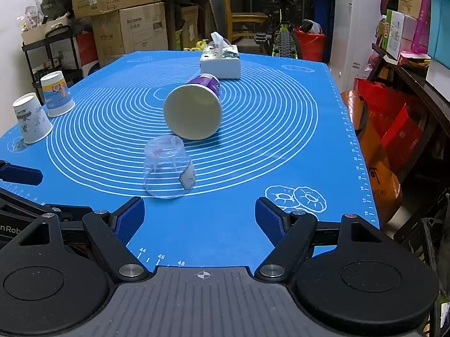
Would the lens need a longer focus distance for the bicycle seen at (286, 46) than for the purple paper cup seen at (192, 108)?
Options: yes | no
yes
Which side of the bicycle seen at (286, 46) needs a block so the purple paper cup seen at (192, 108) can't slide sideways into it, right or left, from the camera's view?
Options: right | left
left
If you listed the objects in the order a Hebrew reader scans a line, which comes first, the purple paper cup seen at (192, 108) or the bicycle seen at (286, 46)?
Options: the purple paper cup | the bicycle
the bicycle
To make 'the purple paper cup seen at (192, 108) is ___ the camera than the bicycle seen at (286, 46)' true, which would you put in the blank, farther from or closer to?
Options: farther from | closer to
closer to
